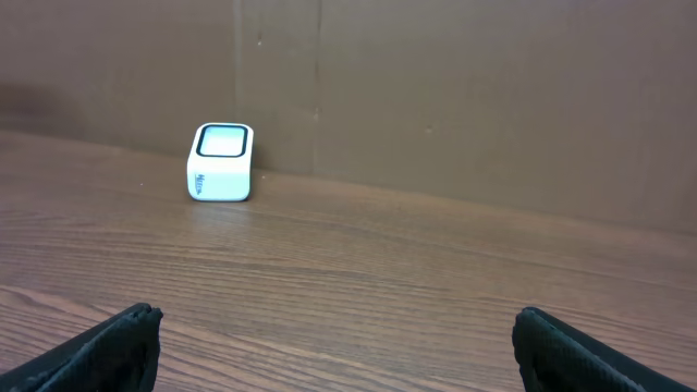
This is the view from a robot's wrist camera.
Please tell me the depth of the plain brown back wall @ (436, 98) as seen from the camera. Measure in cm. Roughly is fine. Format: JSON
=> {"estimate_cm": 56}
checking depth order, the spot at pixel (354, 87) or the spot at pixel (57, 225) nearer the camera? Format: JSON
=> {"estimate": "spot at pixel (57, 225)"}
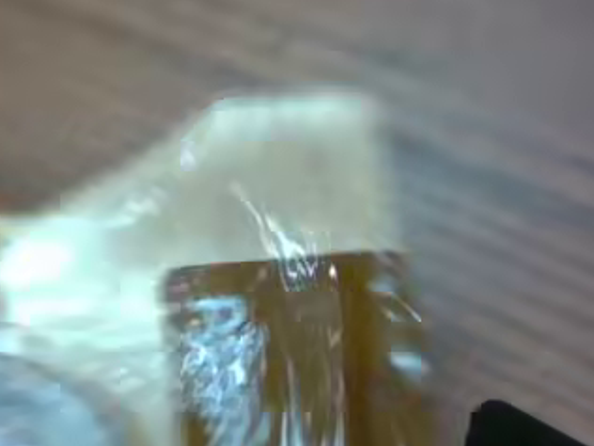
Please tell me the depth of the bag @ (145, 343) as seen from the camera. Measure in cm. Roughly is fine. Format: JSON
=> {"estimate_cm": 20}
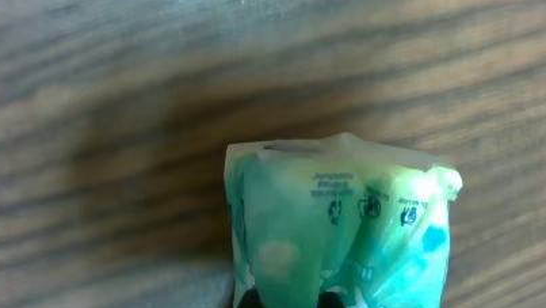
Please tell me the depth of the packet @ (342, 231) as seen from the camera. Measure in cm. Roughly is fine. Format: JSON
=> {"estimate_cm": 8}
